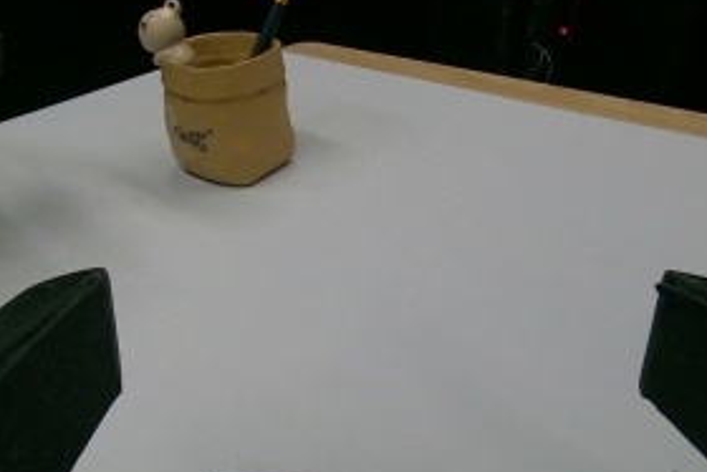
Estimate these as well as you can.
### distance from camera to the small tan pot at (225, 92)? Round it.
31 cm

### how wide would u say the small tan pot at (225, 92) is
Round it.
8 cm

